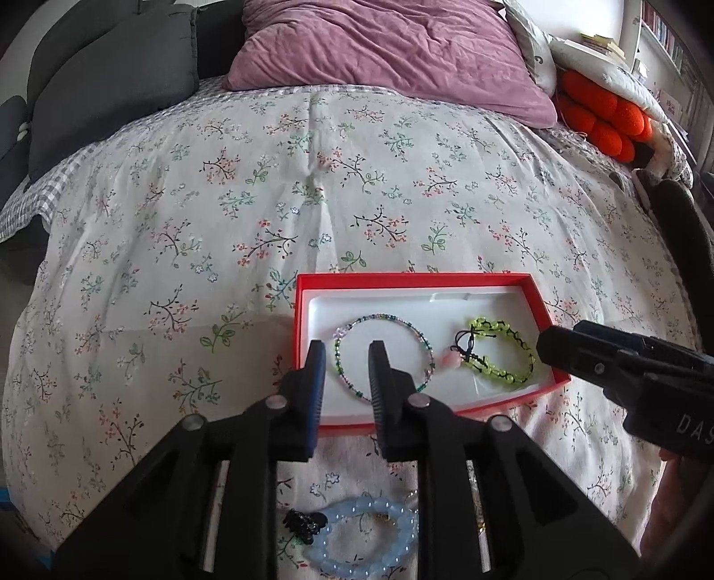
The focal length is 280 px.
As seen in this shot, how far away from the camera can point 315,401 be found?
8.0 cm

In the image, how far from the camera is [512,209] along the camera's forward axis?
297 millimetres

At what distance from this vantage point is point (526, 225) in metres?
0.283

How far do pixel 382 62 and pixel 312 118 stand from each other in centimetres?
27.8

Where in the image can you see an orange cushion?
(600, 126)

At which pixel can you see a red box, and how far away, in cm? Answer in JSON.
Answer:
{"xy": [409, 280], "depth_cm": 17.7}

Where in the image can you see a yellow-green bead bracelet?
(501, 358)

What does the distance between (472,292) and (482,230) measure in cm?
12.4

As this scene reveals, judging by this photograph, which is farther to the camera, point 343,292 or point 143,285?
point 143,285

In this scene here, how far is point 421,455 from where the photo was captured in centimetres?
6.4

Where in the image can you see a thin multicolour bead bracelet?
[428,347]

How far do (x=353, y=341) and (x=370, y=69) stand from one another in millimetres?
543

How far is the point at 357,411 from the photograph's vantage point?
13.9 cm

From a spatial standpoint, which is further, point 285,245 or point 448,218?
point 448,218

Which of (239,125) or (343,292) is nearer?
(343,292)

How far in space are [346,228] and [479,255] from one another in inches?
5.53

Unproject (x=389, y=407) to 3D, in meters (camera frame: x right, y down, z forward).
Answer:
(0.014, 0.039, 0.077)

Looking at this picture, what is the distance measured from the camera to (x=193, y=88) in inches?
19.31

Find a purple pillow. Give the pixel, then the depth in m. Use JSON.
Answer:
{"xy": [393, 52], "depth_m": 0.425}

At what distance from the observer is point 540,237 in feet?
0.910

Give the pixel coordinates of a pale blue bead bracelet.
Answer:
(365, 536)

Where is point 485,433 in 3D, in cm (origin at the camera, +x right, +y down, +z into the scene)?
(4.1, 4.4, 6.3)

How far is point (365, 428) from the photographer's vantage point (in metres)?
0.121
